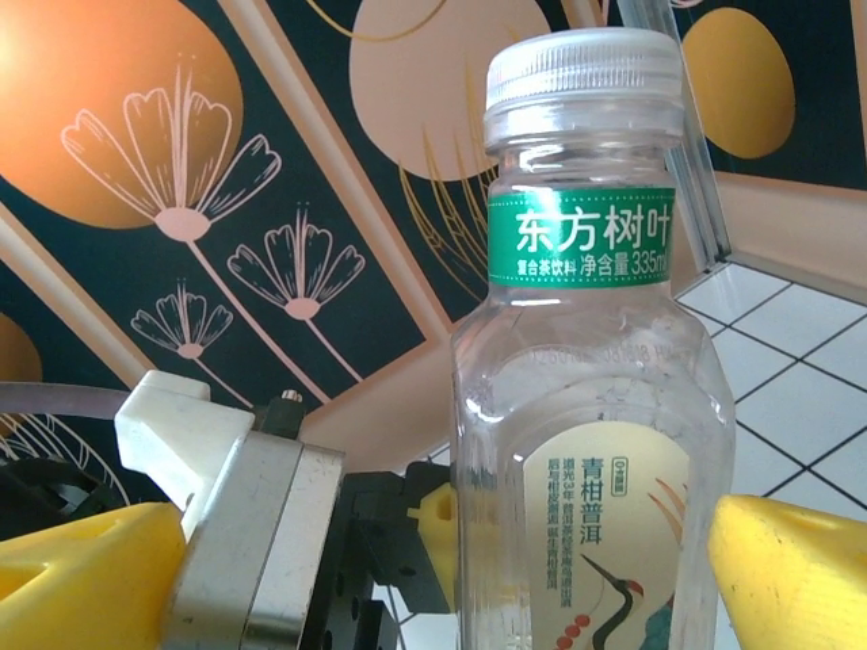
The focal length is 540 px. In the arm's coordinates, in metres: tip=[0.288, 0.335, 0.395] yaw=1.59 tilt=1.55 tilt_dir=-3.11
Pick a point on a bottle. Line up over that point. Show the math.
Bottle: at (596, 406)
Where the gripper would land: (517, 632)
Offset right in the image ≈ 0.032 m
Offset up in the image ≈ 0.016 m
Image right, in the arm's axes = (cos(yaw), sin(yaw)) = (cos(1.59), sin(1.59)) = (-0.019, 1.000)
Image up, in the arm's axes = (-sin(yaw), cos(yaw)) = (-1.000, -0.019)
Move = offset right × image right + offset up × image up = 0.032 × (-0.019, 1.000) + 0.016 × (-1.000, -0.019) = (-0.017, 0.032) m
New position = tip + move = (0.288, 0.335) + (-0.017, 0.032) = (0.271, 0.367) m
Length of the move = √((-0.017)² + 0.032²) = 0.036 m
Lined up already (within 0.02 m)? 0.036 ≥ 0.02, so no
